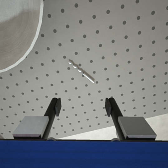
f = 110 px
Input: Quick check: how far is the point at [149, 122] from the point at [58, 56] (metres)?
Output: From the point at [149, 122] to the point at [58, 56] it is 1.285 m.
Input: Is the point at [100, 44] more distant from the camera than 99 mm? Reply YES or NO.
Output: YES
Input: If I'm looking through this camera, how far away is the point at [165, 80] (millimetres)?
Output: The point at [165, 80] appears at a camera distance of 208 mm.
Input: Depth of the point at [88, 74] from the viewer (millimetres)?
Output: The range from the camera to the point at [88, 74] is 196 mm.
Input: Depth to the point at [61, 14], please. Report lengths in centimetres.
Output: The point at [61, 14] has a depth from the camera of 15.5 cm.
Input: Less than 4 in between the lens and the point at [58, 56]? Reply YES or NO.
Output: NO
